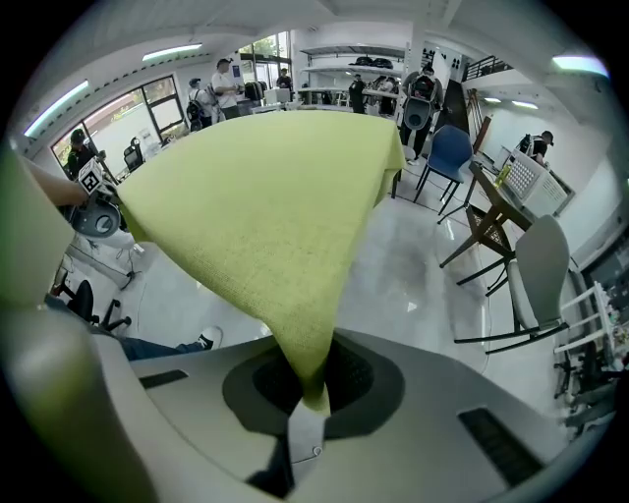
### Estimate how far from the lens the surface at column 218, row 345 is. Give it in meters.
0.764 meters

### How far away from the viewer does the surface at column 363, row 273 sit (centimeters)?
107.3 centimeters

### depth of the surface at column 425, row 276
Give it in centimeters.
103.9 centimeters

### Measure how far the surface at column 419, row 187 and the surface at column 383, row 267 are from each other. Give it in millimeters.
1509 millimeters

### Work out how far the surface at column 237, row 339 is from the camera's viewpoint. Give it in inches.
32.2 inches

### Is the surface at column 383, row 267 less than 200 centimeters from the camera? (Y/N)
Y

